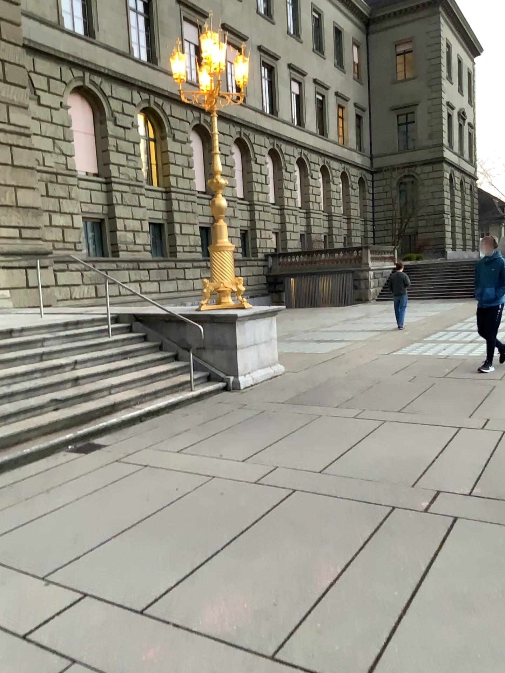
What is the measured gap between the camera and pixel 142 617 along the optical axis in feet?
8.74

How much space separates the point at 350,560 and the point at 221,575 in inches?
28.1

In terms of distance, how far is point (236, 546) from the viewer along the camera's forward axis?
3314mm

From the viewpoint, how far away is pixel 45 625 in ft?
8.72

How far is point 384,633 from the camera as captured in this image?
2.45 meters

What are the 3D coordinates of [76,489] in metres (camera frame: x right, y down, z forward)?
(-1.38, 1.26, 4.40)

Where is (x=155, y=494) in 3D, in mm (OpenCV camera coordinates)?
(-726, 1246, 4211)

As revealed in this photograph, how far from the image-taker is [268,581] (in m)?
2.92

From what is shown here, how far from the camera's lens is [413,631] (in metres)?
2.45

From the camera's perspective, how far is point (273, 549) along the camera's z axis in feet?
10.7

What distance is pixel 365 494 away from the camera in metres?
3.98

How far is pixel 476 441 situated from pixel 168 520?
280 centimetres

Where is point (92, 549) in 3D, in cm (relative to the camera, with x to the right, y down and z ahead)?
(-97, 134, 338)

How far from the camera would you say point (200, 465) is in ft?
15.7
